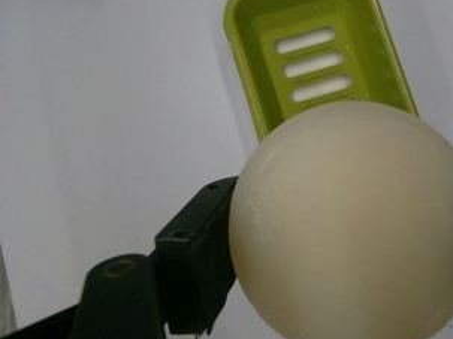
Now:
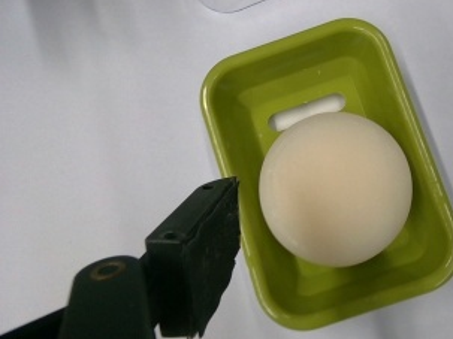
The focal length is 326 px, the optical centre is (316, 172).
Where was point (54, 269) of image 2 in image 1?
[79, 167]
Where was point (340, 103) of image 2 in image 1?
[330, 36]
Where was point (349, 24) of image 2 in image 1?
out of view
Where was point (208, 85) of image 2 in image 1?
[230, 10]
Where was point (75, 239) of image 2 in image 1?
[98, 142]
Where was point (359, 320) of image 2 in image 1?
hidden
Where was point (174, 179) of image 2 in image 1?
[189, 93]
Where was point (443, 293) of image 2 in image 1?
hidden
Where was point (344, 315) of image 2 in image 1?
hidden
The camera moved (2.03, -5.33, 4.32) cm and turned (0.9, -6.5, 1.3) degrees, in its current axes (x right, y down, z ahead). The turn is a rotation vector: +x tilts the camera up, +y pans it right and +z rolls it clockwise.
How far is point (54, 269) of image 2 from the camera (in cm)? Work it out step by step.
Same point in image 1: (79, 167)
Lens distortion: small
Corrected for the turn = (79, 167) rotated by (-0.9, 6.5, -1.3) degrees = (131, 177)
Parallax in y = 177 - 269 = -92 px
Pixels from centre = 177 - 172 = 5 px
Depth = (focal length · move down - pixels from centre · move ahead) / parallax = (326 · (-5.33) - 5 · 4.32) / (-92) = (-1737.58 - 21.6) / (-92) = -1759.18 / (-92) = 19.1 cm
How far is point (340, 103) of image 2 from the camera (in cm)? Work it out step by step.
Same point in image 1: (330, 36)
Lens distortion: small
Corrected for the turn = (330, 36) rotated by (-0.9, 6.5, -1.3) degrees = (364, 40)
Parallax in y = 40 - 103 = -63 px
Pixels from centre = 40 - 172 = -132 px
Depth = (focal length · move down - pixels from centre · move ahead) / parallax = (326 · (-5.33) - (-132) · 4.32) / (-63) = (-1737.58 - (-570.24)) / (-63) = -1167.34 / (-63) = 18.5 cm
